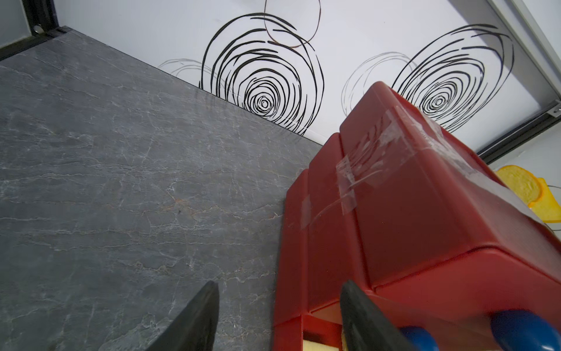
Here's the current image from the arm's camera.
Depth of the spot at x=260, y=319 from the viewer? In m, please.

Depth: 0.229 meters.

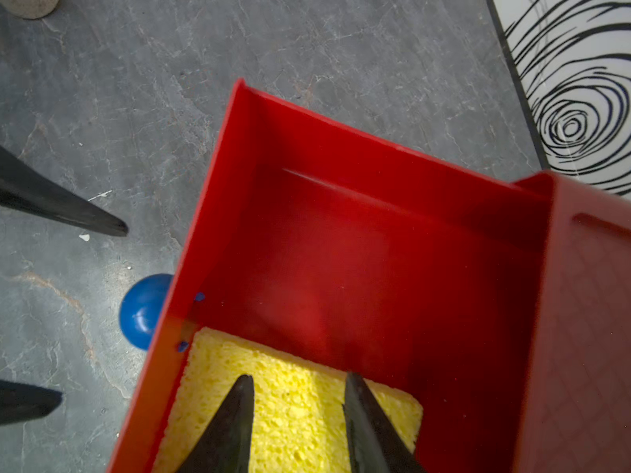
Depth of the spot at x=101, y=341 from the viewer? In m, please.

Depth: 0.262 meters.

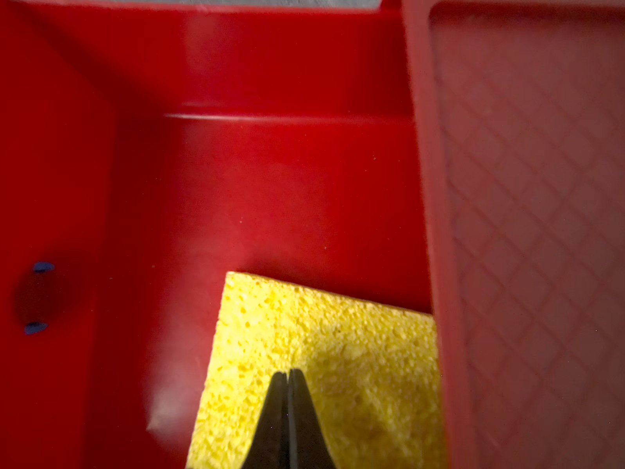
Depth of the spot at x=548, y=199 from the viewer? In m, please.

Depth: 0.080 meters.

